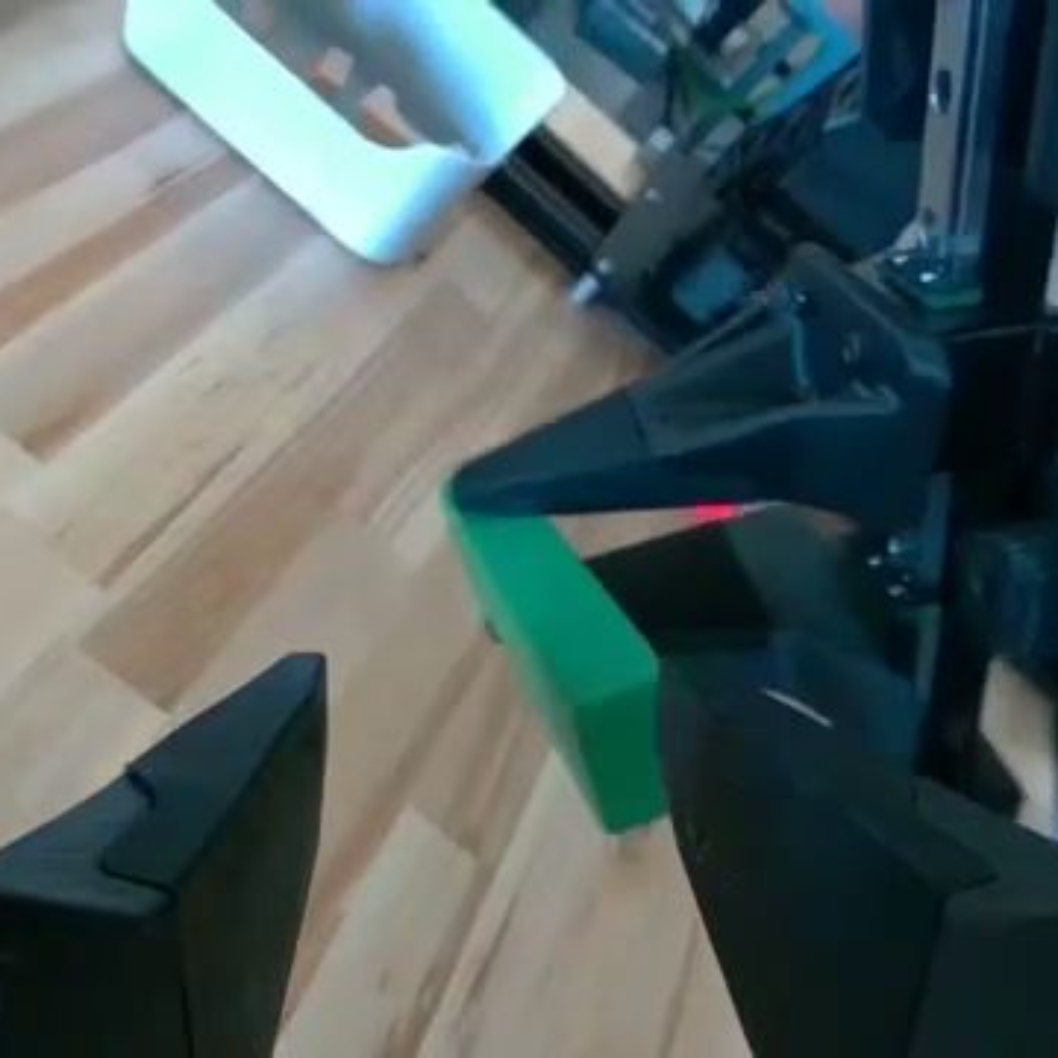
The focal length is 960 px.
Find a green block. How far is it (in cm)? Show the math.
Pixel: (580, 650)
Edge pixels: (522, 671), (623, 617)
Size in pixels = sqrt((623 - 522)^2 + (671 - 617)^2) = 115 px
Physical size: about 1.9 cm
Depth = focal length * physical size / size in pixels = 960 * 1.9 / 115 = 15.9 cm
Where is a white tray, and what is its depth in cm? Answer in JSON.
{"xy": [436, 48], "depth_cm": 52.8}
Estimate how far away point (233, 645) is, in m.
0.35
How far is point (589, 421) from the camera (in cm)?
19.6
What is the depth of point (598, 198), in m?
0.60
